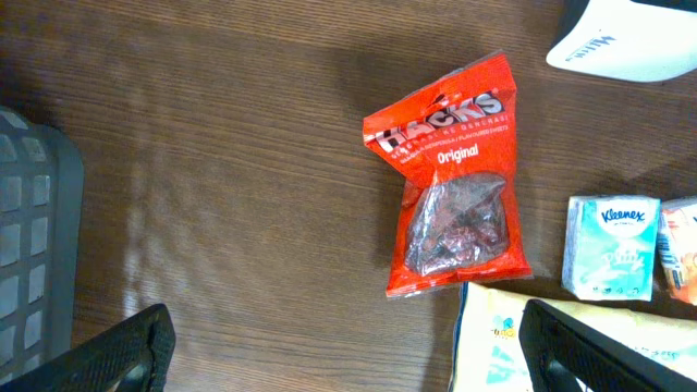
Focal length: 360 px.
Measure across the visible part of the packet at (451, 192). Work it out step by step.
True size ≈ 14.2 cm
Endpoints: (435, 82), (464, 280)
Apparent size = √((464 - 435)² + (280 - 82)²) = 200 px
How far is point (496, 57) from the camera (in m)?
0.24
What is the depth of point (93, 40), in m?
0.28
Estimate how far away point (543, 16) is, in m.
0.26
